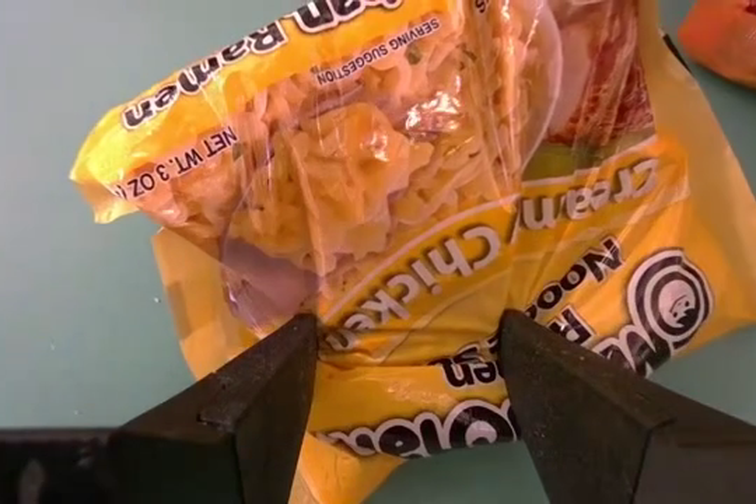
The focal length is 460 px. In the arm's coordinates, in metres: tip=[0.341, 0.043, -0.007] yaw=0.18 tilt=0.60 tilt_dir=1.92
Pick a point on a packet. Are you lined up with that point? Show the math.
Packet: pixel (745, 37)
Spot straight below the gripper: (409, 336)
Error right in the picture ≈ 0.085 m
Error up in the picture ≈ 0.072 m
Picture right, in the arm's axes = (cos(yaw), sin(yaw)) = (cos(0.18), sin(0.18)) = (0.984, 0.179)
Picture up, in the arm's axes = (-sin(yaw), cos(yaw)) = (-0.179, 0.984)
Move = error right × picture right + error up × picture up = 0.085 × (0.984, 0.179) + 0.072 × (-0.179, 0.984) = (0.071, 0.086) m
New position = tip + move = (0.341, 0.043) + (0.071, 0.086) = (0.412, 0.129) m
Distance to move = √(0.071² + 0.086²) = 0.112 m
Lined up (within 0.02 m)? 0.112 ≥ 0.02, so no
